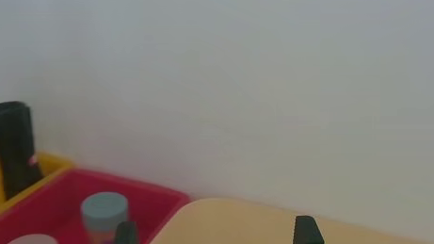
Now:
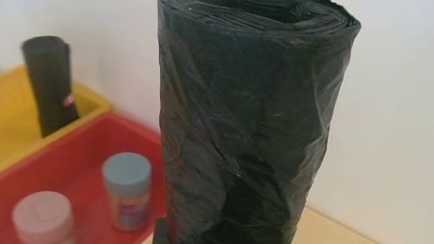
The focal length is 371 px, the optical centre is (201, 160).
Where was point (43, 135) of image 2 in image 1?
[7, 198]
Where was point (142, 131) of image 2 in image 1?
[109, 177]
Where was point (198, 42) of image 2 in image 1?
moved
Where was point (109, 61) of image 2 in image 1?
[68, 121]
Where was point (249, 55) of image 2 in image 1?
moved
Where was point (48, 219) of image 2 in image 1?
out of view
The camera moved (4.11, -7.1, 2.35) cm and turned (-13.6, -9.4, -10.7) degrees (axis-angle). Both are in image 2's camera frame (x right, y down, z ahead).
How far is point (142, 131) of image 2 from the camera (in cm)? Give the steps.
In image 1: (109, 177)
Lens distortion: small
Without the rotation = (109, 177) rotated by (13.6, 9.4, 10.7) degrees = (177, 77)
Parallax in y = 77 - 131 = -54 px
Pixels from centre = 77 - 160 = -83 px
Depth = (focal length * move down - pixels from centre * move ahead) / parallax = (371 * (-7.1) - (-83) * 2.35) / (-54) = (-2634.1 - (-195.05)) / (-54) = -2439.05 / (-54) = 45.2 cm
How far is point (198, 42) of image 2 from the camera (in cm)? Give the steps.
In image 1: it moved, so can't triangulate
Depth by eye ~ 7.8 cm
